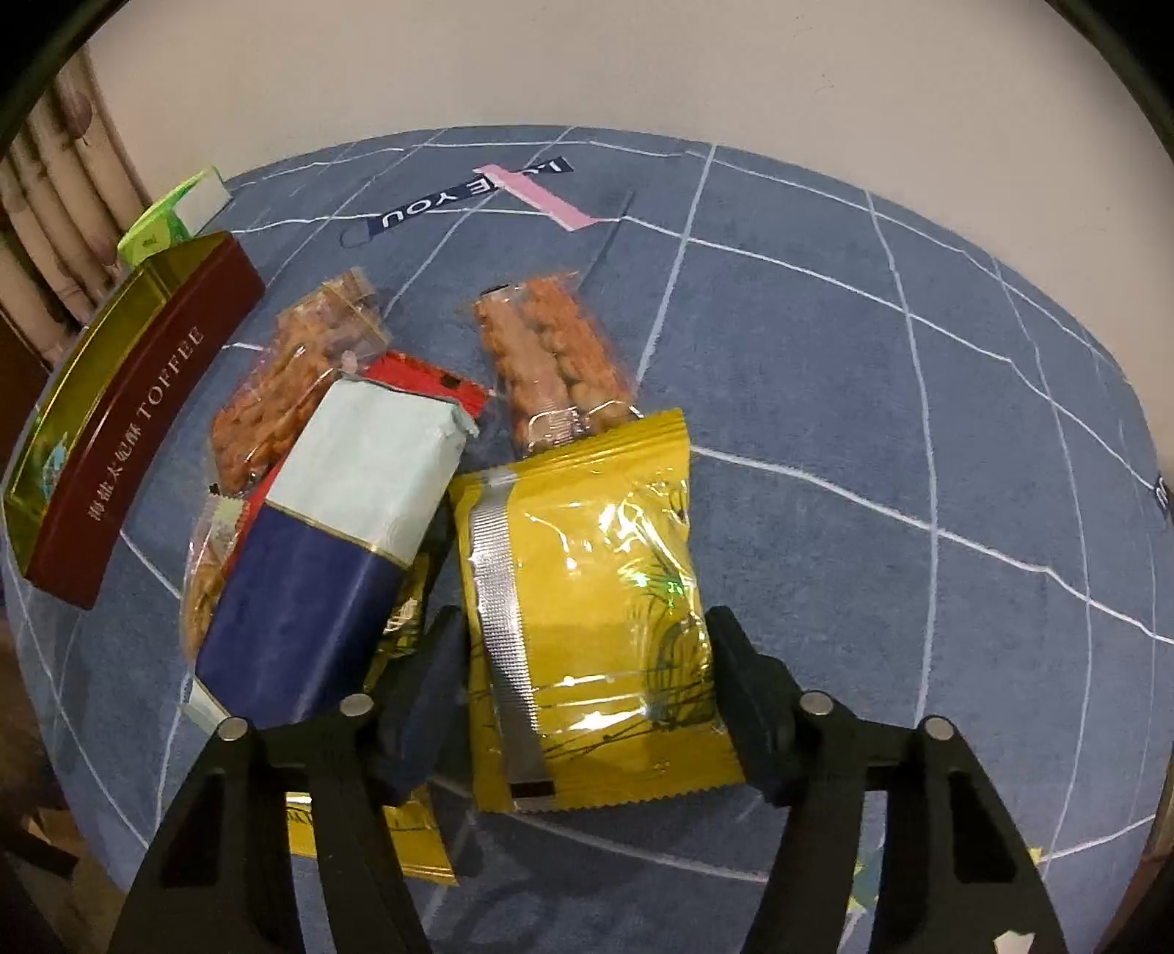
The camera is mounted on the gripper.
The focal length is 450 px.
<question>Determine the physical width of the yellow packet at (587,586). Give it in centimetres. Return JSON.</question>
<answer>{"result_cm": 5.7}</answer>
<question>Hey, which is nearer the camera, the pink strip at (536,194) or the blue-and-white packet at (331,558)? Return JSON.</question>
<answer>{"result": "blue-and-white packet"}</answer>
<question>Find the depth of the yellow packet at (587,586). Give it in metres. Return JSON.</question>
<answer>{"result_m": 0.107}</answer>
